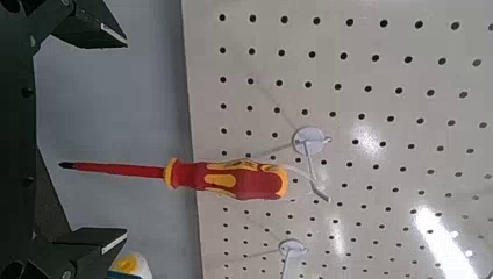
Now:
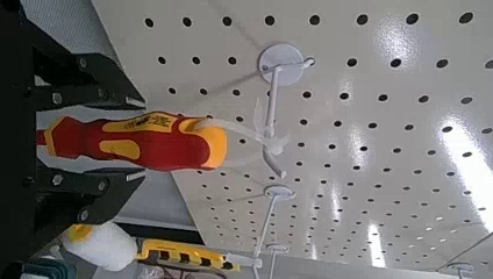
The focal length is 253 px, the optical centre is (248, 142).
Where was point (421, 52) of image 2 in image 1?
[398, 138]
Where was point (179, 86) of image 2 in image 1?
[230, 150]
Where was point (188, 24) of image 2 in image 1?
[250, 110]
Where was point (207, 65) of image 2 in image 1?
[256, 137]
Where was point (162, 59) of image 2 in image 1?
[224, 130]
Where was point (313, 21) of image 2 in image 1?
[331, 115]
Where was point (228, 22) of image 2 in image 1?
[277, 111]
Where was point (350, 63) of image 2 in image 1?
[354, 142]
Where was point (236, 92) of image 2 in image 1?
[273, 157]
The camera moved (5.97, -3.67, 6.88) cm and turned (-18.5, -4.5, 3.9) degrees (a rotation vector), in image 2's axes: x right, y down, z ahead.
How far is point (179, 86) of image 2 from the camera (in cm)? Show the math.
Same point in image 1: (230, 150)
Lens distortion: small
Corrected for the turn = (230, 150) rotated by (18.5, 4.5, -3.9) degrees = (247, 67)
Parallax in x = 247 - 179 = 68 px
Pixels from centre = 247 - 248 = -1 px
Depth = (focal length · move right - pixels from centre · move ahead) / parallax = (253 · 5.97 - (-1) · 6.88) / 68 = (1510.41 - (-6.88)) / 68 = 1517.29 / 68 = 22.3 cm
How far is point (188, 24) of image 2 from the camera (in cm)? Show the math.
Same point in image 1: (250, 110)
Lens distortion: small
Corrected for the turn = (250, 110) rotated by (18.5, 4.5, -3.9) degrees = (266, 19)
Parallax in x = 266 - 188 = 78 px
Pixels from centre = 266 - 248 = 18 px
Depth = (focal length · move right - pixels from centre · move ahead) / parallax = (253 · 5.97 - 18 · 6.88) / 78 = (1510.41 - 123.84) / 78 = 1386.57 / 78 = 17.8 cm
